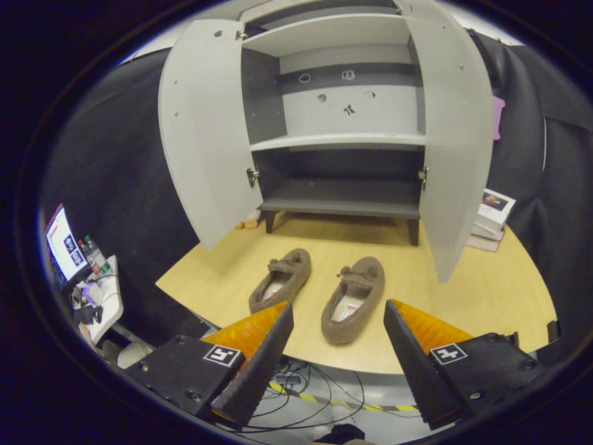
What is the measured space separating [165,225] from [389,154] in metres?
0.903

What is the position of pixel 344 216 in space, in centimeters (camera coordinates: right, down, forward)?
(16.9, -2.7, 68.8)

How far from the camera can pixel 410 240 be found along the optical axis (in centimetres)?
50.0

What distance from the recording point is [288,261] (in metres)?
0.423

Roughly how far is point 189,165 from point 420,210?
20.85 inches

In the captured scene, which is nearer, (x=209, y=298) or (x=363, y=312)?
(x=363, y=312)

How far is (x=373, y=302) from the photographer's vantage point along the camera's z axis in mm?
309

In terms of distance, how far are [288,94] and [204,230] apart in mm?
638

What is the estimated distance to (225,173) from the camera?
0.454m

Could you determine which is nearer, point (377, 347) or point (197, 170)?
point (377, 347)

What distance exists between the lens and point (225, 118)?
16.16 inches

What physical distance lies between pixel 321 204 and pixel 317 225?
148mm

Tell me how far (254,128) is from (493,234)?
2.638 ft

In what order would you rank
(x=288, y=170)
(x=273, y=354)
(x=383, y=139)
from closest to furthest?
(x=273, y=354), (x=383, y=139), (x=288, y=170)

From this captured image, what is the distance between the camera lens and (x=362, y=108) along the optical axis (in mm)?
563

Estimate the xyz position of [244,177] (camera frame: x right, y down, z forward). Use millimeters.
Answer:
(-148, -140, 521)

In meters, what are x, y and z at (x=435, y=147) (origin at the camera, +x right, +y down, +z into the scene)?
(0.242, -0.160, 0.267)

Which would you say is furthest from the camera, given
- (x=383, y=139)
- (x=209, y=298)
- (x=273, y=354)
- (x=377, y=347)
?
(x=209, y=298)

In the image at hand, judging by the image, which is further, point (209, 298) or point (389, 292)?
point (209, 298)

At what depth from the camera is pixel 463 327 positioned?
8.70 inches

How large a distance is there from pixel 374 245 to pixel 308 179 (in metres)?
0.384

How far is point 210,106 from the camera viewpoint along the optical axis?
353 mm

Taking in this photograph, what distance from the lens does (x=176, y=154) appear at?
315 mm
